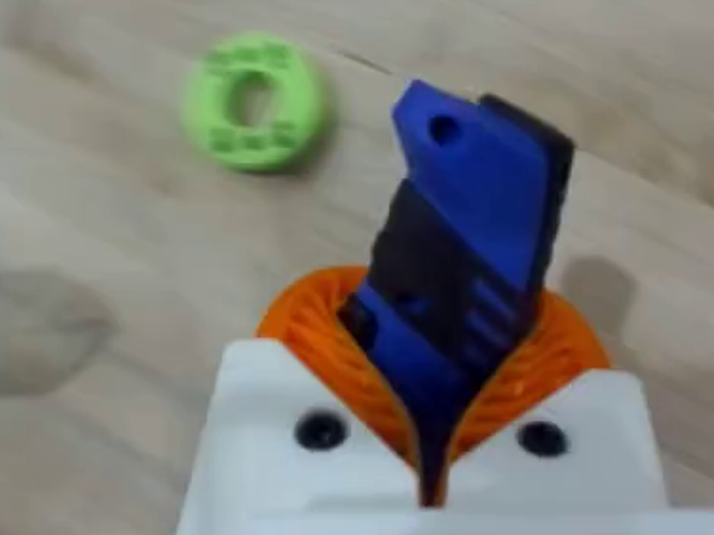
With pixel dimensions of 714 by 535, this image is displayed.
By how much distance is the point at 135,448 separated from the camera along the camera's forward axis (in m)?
0.447

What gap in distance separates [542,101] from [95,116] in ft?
0.991

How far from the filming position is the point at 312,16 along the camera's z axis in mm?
466

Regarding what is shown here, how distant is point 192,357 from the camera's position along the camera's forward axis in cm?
44.8

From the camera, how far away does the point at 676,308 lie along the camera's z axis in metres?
0.382

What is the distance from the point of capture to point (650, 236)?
1.286 ft

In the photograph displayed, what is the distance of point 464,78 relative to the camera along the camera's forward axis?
434mm

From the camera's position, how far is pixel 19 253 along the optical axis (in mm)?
489

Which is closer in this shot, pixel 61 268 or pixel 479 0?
pixel 479 0

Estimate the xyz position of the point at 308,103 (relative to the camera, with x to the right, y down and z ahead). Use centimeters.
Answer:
(-3.0, -10.4, 43.9)

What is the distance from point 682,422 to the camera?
37.2 cm

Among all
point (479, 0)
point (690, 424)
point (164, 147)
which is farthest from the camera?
point (164, 147)

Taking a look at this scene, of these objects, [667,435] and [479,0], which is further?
[479,0]

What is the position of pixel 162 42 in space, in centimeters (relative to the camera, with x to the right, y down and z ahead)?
(-13.4, -15.6, 48.9)

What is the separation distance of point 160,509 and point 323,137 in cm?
25.1

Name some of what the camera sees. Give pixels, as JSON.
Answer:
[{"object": "screwdriver", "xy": [460, 245]}]

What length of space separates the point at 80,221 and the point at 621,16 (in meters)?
0.376

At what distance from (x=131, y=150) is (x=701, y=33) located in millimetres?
374
